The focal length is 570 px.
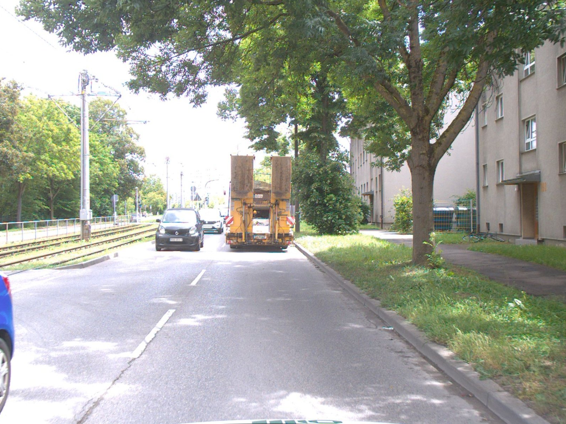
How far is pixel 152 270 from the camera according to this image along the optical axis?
1437 cm

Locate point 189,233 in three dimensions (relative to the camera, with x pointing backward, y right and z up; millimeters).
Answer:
(-21541, -3531, -755)

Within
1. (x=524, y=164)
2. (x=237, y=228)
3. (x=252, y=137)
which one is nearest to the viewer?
(x=237, y=228)

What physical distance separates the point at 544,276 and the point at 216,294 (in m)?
6.84

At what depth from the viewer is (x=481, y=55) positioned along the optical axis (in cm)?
587

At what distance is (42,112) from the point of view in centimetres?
5235

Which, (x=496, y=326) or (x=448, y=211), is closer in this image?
(x=496, y=326)

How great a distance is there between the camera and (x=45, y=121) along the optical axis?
49.5 m

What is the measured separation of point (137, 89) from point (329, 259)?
6.69m

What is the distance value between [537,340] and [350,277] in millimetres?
6474

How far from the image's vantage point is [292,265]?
16.2 metres

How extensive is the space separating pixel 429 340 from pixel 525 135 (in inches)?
751

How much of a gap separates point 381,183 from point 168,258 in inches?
906

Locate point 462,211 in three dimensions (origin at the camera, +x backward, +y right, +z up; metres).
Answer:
(-31.54, 9.84, 0.01)

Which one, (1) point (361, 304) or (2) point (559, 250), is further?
(2) point (559, 250)

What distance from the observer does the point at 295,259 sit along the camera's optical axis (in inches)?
718

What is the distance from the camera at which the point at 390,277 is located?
11.4 meters

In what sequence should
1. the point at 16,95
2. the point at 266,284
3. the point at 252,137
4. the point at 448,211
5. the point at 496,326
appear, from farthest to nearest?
the point at 16,95, the point at 448,211, the point at 252,137, the point at 266,284, the point at 496,326

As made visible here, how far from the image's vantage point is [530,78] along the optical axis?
22302 millimetres

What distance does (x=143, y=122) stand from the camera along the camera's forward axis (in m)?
28.8

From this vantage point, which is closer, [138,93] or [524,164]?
[138,93]

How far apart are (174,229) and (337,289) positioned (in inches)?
443

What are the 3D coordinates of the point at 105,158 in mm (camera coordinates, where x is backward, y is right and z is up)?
(-72944, -22888, 6552)
